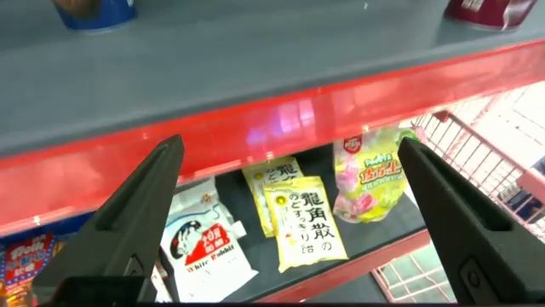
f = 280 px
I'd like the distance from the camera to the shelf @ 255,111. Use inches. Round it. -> Depth: 7 in.
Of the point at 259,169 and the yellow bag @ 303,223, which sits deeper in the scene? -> I think the point at 259,169.
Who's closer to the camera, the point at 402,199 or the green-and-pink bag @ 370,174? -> The green-and-pink bag @ 370,174 sits closer.
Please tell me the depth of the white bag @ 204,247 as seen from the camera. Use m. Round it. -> The white bag @ 204,247 sits about 0.50 m away.
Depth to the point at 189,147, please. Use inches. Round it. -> The camera is 7 in from the point at 189,147.
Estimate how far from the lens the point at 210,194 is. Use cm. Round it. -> Somewhere near 56 cm.
